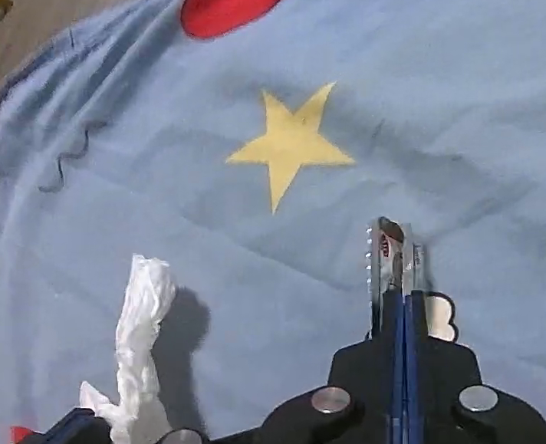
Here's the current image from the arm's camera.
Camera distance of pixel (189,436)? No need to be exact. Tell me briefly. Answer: The distance from the camera to pixel (189,436) is 8 centimeters.
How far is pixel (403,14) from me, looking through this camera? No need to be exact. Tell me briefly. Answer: Along the camera's viewing axis, pixel (403,14) is 17 centimeters out.
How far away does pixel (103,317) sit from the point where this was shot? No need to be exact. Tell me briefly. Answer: The distance between the lens and pixel (103,317) is 22 centimeters.
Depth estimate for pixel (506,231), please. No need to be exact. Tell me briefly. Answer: The depth of pixel (506,231) is 13 centimeters.
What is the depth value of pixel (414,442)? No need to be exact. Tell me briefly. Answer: The camera is separated from pixel (414,442) by 7 centimeters.
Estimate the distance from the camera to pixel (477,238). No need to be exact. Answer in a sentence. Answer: The distance between the camera and pixel (477,238) comes out to 14 centimeters.
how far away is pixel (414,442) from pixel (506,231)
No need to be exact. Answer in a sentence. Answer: Pixel (414,442) lies at a distance from pixel (506,231) of about 9 centimeters.
